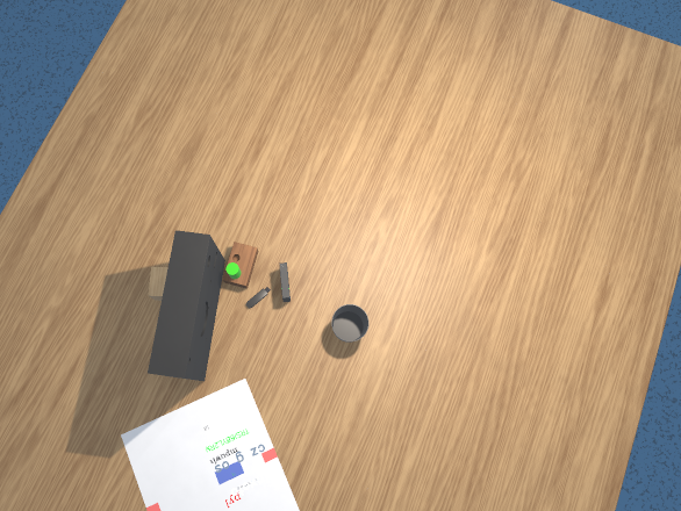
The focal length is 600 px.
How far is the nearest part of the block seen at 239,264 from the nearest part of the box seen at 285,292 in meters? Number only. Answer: 0.043
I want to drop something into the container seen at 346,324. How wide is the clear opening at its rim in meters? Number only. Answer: 0.056
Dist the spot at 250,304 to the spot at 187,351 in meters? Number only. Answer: 0.193
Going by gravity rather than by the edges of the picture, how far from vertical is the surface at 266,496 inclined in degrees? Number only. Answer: 90
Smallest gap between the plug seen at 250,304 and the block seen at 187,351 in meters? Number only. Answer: 0.046
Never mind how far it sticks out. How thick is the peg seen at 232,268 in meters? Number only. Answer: 0.020
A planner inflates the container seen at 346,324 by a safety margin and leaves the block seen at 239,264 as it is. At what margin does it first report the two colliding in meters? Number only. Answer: 0.150
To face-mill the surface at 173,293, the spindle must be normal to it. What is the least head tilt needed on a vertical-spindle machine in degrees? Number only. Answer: 0
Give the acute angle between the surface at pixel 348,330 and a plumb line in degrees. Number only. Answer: 90
